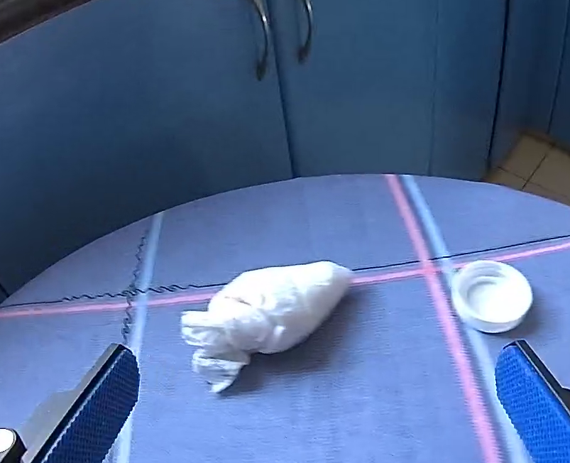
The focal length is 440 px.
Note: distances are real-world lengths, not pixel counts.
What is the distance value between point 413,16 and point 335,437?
2.112 feet

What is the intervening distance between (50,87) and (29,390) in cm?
23.7

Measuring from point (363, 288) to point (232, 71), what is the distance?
304 millimetres

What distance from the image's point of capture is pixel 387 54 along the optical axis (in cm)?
61.3

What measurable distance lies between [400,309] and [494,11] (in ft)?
2.960

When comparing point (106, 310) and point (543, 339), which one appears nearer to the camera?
point (543, 339)

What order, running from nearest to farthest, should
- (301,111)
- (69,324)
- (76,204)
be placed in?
(69,324)
(76,204)
(301,111)

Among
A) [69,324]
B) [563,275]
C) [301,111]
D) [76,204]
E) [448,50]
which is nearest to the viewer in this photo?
[563,275]

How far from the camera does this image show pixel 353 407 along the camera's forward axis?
0.182 m

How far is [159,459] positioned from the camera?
174 mm

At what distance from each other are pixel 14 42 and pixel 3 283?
0.701 feet

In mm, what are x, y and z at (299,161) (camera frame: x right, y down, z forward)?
(18, -93, 581)

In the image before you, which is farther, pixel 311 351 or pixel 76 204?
pixel 76 204

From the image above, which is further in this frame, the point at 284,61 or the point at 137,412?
the point at 284,61

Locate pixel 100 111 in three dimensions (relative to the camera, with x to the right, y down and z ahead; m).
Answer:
(-0.164, -0.105, 0.355)

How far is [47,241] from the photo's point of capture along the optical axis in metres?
0.368

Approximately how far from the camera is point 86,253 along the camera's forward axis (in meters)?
0.280

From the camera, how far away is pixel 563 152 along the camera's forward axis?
128.9cm

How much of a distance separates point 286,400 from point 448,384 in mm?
74

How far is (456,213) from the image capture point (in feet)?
0.857

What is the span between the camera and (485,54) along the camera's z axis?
2.840 ft

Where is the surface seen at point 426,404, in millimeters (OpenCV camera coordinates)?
(62, 77, 177)

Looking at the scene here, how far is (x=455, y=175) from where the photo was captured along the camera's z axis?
1018mm
